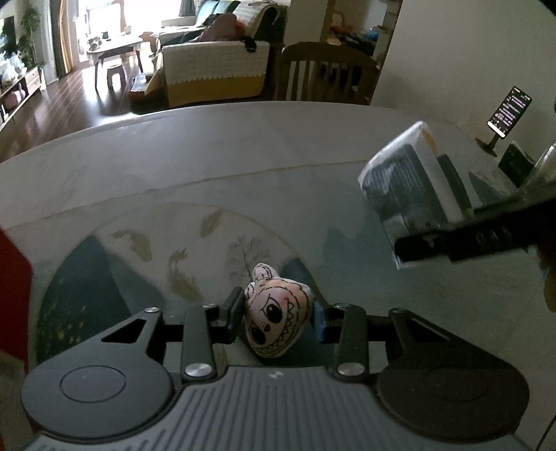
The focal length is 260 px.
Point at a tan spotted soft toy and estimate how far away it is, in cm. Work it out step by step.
Position in the image: (277, 303)
Edge pixels: (245, 303), (305, 327)
Span in the image = sqrt((305 - 245)^2 + (327 - 303)^2) = 65 px
Physical span ≈ 3.5 cm
Distance = focal length * physical span / span in the image = 260 * 3.5 / 65 = 14.0 cm
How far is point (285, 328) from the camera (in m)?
0.13
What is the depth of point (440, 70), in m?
0.63
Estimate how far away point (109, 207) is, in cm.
22.0
